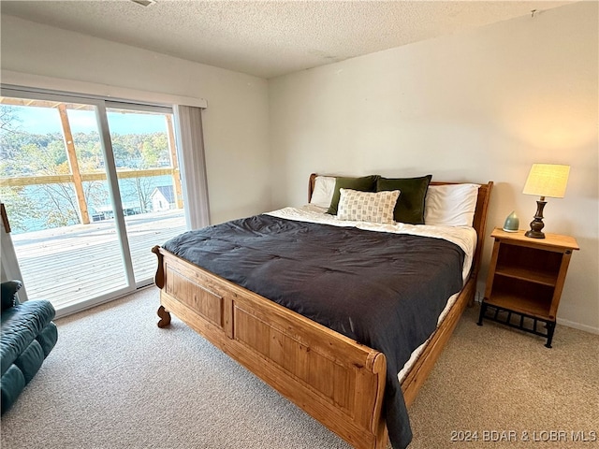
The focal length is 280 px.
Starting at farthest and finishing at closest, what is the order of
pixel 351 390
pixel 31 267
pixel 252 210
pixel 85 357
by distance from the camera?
pixel 252 210
pixel 31 267
pixel 85 357
pixel 351 390

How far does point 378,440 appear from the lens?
1.14 m

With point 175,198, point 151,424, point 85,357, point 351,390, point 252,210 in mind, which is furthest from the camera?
point 252,210

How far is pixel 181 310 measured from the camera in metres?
2.07

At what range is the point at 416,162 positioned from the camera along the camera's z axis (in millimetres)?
2816

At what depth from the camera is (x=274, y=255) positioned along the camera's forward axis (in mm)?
1774

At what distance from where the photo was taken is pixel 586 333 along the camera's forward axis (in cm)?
219

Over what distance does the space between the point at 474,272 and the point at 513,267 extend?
284 mm

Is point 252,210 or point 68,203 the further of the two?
point 252,210

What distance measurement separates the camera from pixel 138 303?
8.97 ft

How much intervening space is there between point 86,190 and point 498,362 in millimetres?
3565

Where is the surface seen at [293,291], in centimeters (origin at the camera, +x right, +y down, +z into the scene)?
(-3, 32, 136)

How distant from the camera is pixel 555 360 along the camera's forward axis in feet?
6.23

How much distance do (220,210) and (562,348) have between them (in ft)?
11.4

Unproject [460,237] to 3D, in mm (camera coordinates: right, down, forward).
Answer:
(1216, 95, 2119)

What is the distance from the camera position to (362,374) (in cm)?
110

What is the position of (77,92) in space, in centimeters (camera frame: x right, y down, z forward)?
(-183, -109, 232)

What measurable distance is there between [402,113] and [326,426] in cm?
270

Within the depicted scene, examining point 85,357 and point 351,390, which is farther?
point 85,357

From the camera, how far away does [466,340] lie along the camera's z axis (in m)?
2.12

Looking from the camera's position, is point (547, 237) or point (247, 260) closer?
point (247, 260)

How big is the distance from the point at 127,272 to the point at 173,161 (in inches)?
50.8

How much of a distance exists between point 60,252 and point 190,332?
1449 mm
